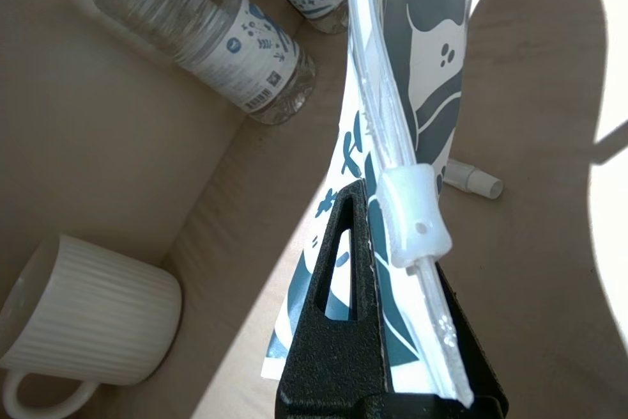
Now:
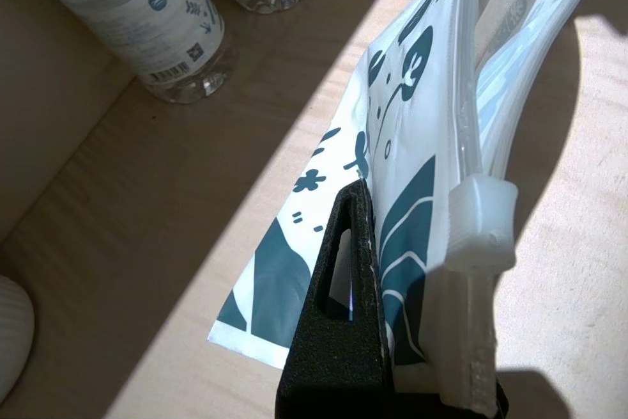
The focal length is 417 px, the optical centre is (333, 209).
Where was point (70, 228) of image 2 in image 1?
[206, 233]
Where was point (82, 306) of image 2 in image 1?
[208, 291]
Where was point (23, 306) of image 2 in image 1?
[174, 292]
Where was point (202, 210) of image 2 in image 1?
[286, 208]
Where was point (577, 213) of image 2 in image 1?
[625, 160]
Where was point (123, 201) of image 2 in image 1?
[237, 209]
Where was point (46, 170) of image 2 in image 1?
[192, 192]
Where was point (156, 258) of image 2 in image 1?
[253, 251]
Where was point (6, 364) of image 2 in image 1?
[162, 332]
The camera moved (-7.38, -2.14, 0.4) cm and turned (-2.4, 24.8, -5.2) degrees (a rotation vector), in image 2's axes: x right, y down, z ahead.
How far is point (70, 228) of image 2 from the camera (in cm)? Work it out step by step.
Match in image 1: (206, 233)
Lens distortion: small
With the camera's turn undone = (206, 233) rotated by (2.4, -24.8, 5.2) degrees = (-40, 195)
Disparity in x = -40 - 70 = -110 px
Pixels from centre = -40 - 333 = -373 px
Depth = (focal length · move right - pixels from centre · move ahead) / disparity = (417 · (-7.38) - (-373) · 0.4) / (-110) = (-3077.46 - (-149.2)) / (-110) = -2928.26 / (-110) = 26.6 cm
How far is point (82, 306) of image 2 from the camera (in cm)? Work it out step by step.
Match in image 1: (208, 291)
Lens distortion: small
With the camera's turn undone = (208, 291) rotated by (2.4, -24.8, 5.2) degrees = (-42, 269)
Disparity in x = -42 - 82 = -124 px
Pixels from centre = -42 - 333 = -375 px
Depth = (focal length · move right - pixels from centre · move ahead) / disparity = (417 · (-7.38) - (-375) · 0.4) / (-124) = (-3077.46 - (-150)) / (-124) = -2927.46 / (-124) = 23.6 cm
